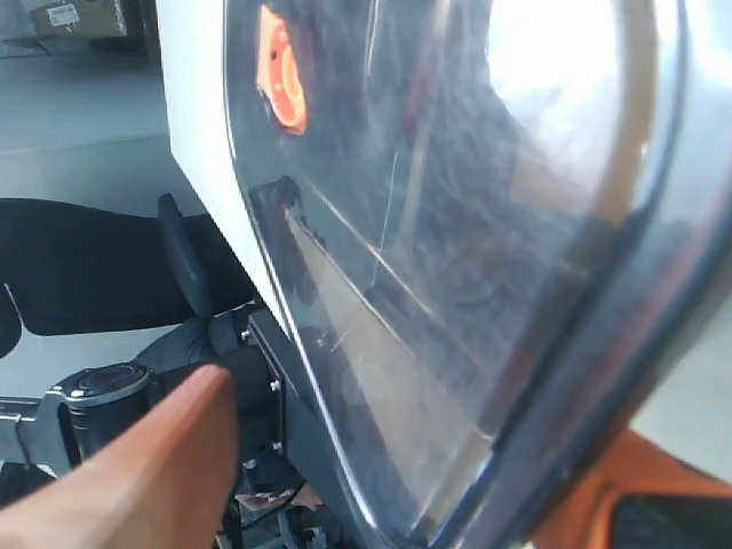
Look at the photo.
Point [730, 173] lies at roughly fourteen centimetres from the camera.
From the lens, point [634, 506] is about seven centimetres away.
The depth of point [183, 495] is seven centimetres.
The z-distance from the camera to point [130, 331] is one hundred forty-eight centimetres.
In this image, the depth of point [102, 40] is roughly one hundred seventy-three centimetres.
